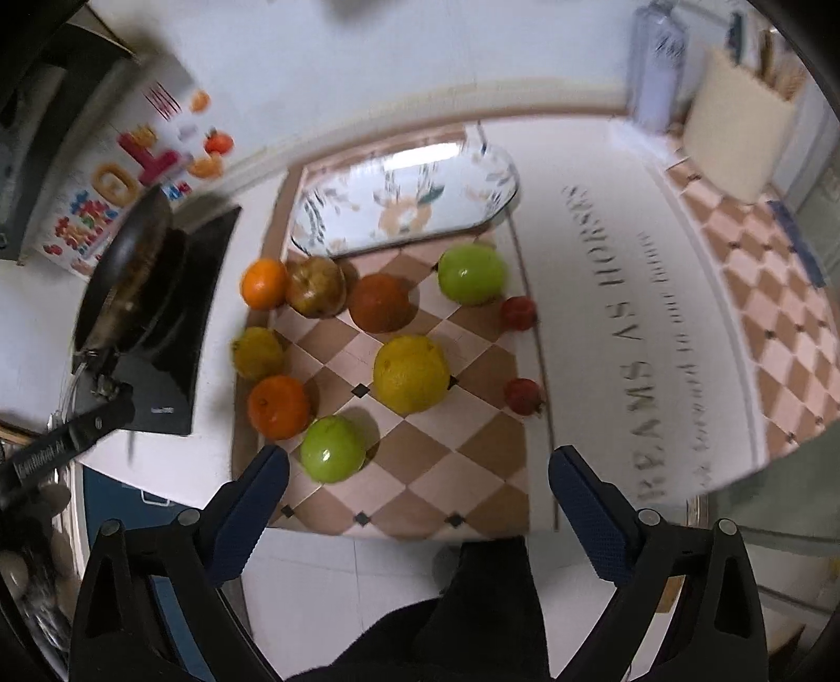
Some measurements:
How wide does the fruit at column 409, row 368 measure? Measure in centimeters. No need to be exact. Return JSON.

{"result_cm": 6}

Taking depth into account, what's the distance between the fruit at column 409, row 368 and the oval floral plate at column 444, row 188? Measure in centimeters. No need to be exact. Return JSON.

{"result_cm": 25}

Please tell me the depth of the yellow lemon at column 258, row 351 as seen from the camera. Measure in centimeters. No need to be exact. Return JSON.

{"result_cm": 30}

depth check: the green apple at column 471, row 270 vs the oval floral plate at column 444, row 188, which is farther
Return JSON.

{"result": "oval floral plate"}

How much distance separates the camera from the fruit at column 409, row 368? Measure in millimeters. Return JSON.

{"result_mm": 242}

